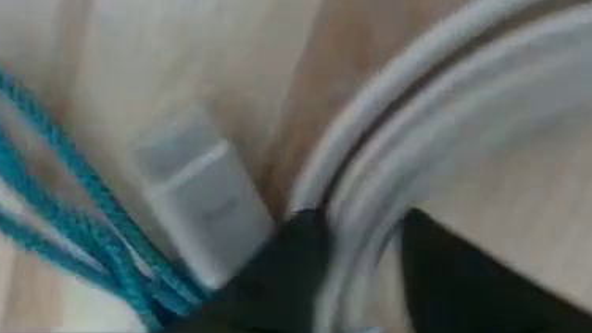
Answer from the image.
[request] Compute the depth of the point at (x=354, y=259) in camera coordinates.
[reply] 11.0 centimetres
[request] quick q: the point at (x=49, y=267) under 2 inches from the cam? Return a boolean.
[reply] false
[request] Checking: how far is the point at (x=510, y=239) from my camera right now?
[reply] 11.1 centimetres
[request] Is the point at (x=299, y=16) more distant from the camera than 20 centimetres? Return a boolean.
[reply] false
